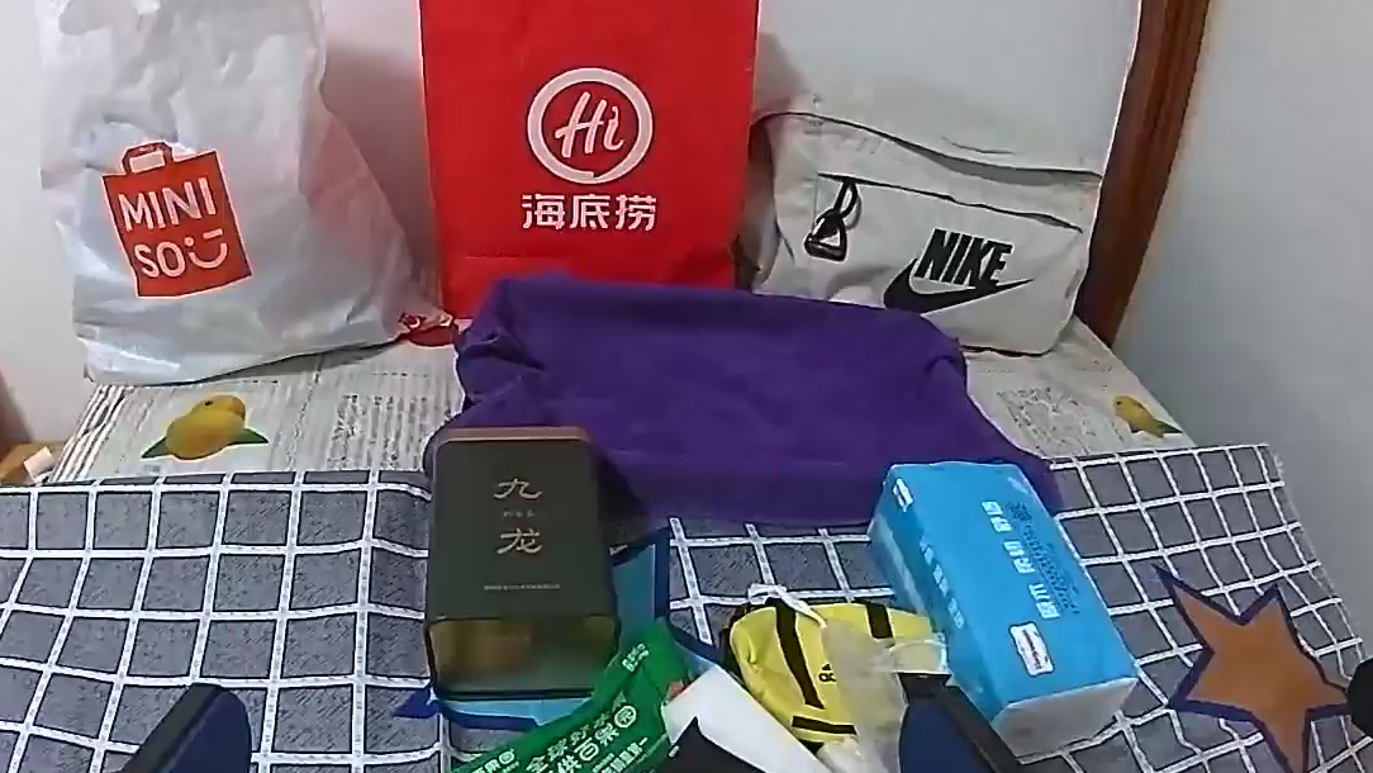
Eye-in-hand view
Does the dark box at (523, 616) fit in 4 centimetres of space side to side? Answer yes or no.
no
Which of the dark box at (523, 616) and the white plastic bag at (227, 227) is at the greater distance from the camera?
white plastic bag
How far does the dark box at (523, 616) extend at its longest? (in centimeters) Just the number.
13.1
